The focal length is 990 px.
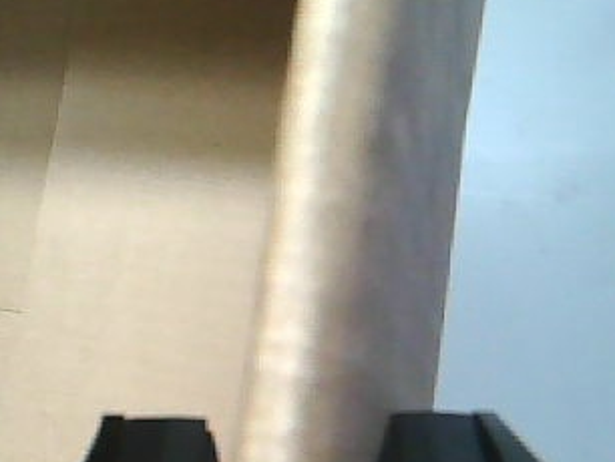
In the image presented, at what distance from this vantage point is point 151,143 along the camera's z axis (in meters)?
0.343

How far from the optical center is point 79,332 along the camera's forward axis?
338mm

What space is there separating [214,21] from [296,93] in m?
0.246

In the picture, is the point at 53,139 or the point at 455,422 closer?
the point at 455,422

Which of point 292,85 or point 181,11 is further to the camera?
point 181,11

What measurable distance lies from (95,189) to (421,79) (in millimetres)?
234

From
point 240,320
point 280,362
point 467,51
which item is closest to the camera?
point 280,362

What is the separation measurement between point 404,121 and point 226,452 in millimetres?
224

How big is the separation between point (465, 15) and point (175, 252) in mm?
176

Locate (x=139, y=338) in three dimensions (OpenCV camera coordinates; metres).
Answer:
(-0.055, 0.035, 0.330)

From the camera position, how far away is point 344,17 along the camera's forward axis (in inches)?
4.30

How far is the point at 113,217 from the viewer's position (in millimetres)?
344

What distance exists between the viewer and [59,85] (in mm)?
368

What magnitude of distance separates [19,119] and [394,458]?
292mm

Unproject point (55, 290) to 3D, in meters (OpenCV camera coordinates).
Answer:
(-0.087, 0.020, 0.344)

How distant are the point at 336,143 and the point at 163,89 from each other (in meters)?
0.256

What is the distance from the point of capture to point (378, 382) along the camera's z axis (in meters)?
0.111

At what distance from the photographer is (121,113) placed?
0.352 meters

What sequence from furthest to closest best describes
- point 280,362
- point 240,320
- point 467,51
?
1. point 240,320
2. point 467,51
3. point 280,362

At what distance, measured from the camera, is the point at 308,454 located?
0.314 ft

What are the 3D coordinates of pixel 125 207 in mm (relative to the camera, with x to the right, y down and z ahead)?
(-62, -8, 342)

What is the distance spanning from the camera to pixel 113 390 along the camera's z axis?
299 millimetres
